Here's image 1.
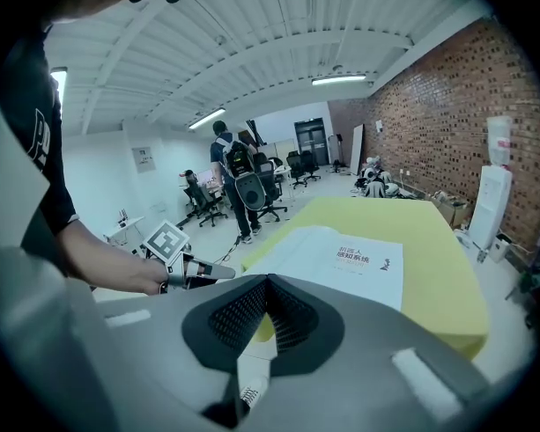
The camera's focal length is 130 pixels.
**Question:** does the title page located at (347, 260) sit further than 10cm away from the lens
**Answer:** yes

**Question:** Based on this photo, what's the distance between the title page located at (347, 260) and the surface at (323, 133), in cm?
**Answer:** 631.9cm

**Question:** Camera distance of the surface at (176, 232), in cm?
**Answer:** 22.0cm

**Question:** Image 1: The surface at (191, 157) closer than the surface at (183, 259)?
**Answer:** no

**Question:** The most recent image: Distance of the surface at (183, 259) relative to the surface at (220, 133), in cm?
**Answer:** 183.8cm

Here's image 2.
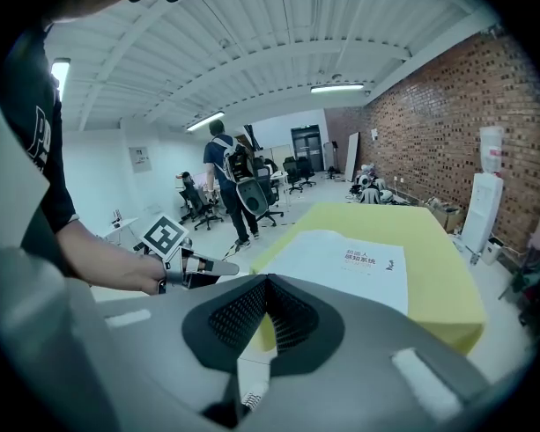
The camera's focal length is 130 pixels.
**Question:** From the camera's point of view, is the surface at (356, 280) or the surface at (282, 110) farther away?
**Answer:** the surface at (282, 110)

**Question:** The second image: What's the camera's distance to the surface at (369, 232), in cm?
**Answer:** 39.8cm

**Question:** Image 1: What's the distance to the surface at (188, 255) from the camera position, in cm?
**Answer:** 22.1cm

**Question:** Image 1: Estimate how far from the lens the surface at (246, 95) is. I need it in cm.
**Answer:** 272.9cm

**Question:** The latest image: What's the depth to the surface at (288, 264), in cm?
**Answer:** 35.8cm

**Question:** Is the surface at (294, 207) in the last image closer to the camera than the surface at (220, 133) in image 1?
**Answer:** no

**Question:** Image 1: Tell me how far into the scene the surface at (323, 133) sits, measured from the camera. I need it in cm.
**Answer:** 498.1cm

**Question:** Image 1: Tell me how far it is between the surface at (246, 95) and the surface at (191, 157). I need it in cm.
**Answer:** 250.4cm

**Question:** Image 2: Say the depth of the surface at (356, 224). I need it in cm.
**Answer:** 46.1cm

